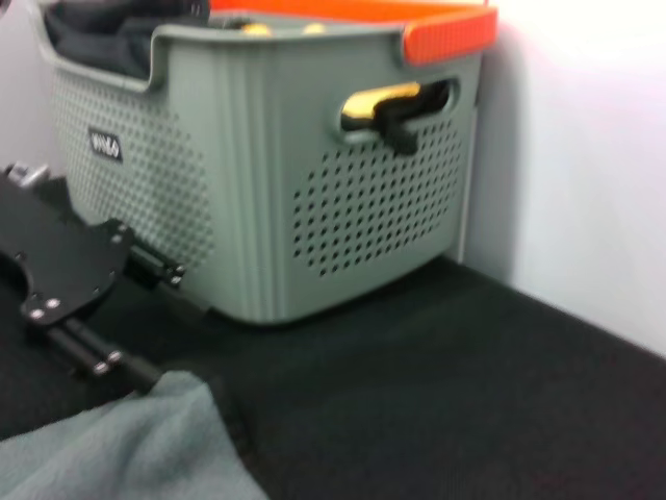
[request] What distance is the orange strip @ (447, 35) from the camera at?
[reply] 16.2 inches
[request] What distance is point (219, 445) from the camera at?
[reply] 12.9 inches
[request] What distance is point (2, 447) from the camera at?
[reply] 12.9 inches
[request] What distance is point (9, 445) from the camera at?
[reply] 13.0 inches
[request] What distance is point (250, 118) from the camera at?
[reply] 14.2 inches
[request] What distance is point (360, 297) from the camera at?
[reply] 19.0 inches
